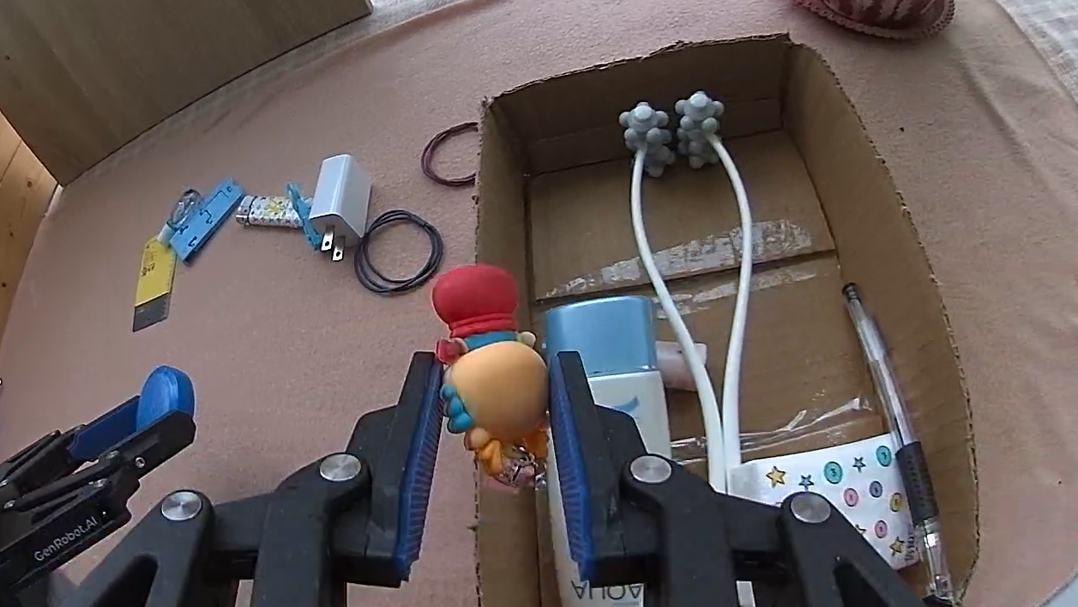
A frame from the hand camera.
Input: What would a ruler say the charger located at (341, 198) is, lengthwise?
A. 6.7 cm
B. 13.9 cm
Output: A
